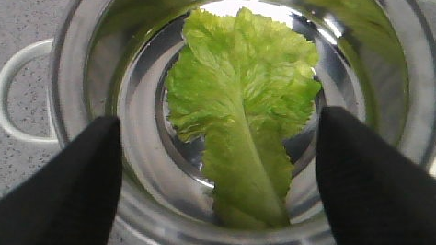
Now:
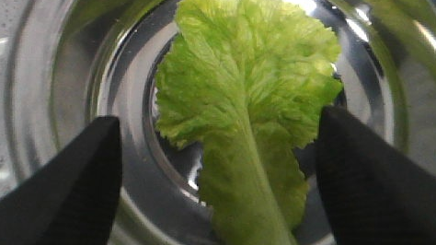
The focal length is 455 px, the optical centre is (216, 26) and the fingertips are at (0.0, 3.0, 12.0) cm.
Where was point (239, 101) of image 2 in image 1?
[235, 97]
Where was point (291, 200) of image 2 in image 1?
[278, 175]
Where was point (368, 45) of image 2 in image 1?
[342, 55]
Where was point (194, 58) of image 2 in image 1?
[198, 65]
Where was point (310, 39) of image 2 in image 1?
[295, 50]
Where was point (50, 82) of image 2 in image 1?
[85, 74]
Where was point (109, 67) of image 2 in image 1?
[126, 73]
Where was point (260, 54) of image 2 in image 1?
[253, 61]
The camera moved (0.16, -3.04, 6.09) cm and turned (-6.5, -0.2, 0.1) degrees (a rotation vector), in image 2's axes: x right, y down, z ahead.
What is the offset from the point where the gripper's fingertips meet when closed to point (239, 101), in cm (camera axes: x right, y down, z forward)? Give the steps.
Same point in image 1: (235, 97)
Lens distortion: small
Corrected for the turn = (235, 97) rotated by (6.5, 0.2, -0.1) degrees = (236, 45)
Parallax in y = 45 - 101 = -56 px
Pixels from centre = 45 - 26 = 19 px
Depth = (focal length × move down - pixels from centre × move ahead) / parallax = (455 × (-3.04) - 19 × 6.09) / (-56) = (-1383.2 - 115.71) / (-56) = -1498.91 / (-56) = 26.8 cm
Right of the camera = (x - centre x) × depth / focal length = (239 - 216) × 26.8 / 455 = 1.4 cm
Down from the camera = (y - centre y) × depth / focal length = (101 - 26) × 26.8 / 455 = 4.4 cm
From the fingertips = (right, down, depth) - fingertips = (1.4, 4.4, 26.8) - (0.0, 3.0, 12.0) = (1.4, 1.4, 14.8) cm
Would closing now pinch that exact spot? no
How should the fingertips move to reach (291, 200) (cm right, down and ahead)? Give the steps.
Same point in image 1: (278, 175)
Lens distortion: small
Corrected for the turn = (278, 175) rotated by (6.5, 0.2, -0.1) degrees = (278, 120)
Parallax in y = 120 - 200 = -80 px
Pixels from centre = 120 - 26 = 94 px
Depth = (focal length × move down - pixels from centre × move ahead) / parallax = (455 × (-3.04) - 94 × 6.09) / (-80) = (-1383.2 - 572.46) / (-80) = -1955.66 / (-80) = 24.4 cm
Right of the camera = (x - centre x) × depth / focal length = (291 - 216) × 24.4 / 455 = 4.0 cm
Down from the camera = (y - centre y) × depth / focal length = (200 - 26) × 24.4 / 455 = 9.3 cm
From the fingertips = (right, down, depth) - fingertips = (4.0, 9.3, 24.4) - (0.0, 3.0, 12.0) = (4.0, 6.3, 12.4) cm
Would closing now pinch that exact spot? no
